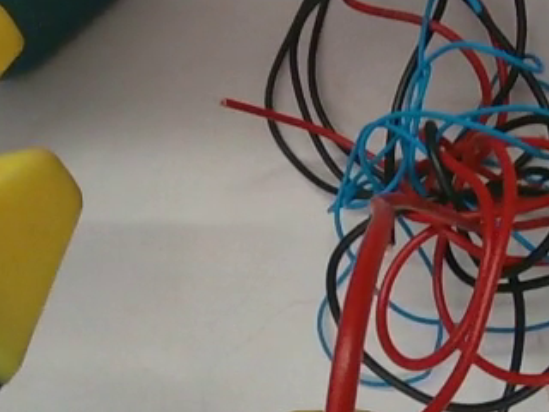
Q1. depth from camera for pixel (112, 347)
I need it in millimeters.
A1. 324

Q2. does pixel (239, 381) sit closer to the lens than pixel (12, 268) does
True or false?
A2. false

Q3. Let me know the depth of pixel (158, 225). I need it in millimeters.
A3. 315

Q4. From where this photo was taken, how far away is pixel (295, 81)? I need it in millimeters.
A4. 280

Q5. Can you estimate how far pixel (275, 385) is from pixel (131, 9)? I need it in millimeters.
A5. 188

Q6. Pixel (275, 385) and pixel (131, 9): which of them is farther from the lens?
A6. pixel (131, 9)

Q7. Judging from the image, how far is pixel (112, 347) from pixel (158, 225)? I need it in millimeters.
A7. 63

